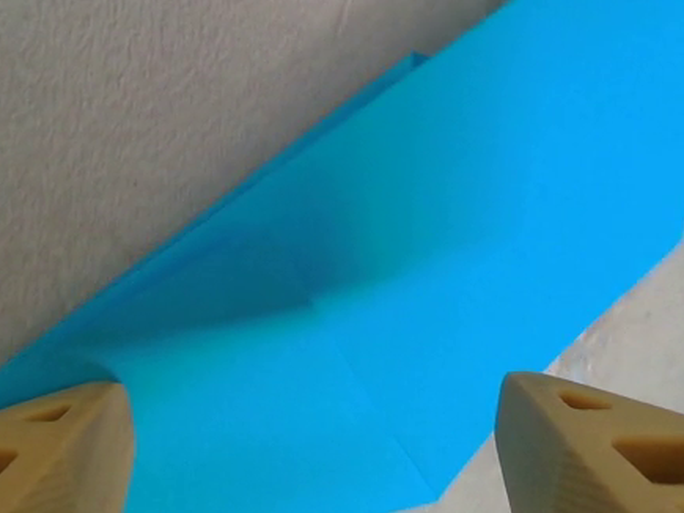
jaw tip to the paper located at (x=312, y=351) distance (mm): 18
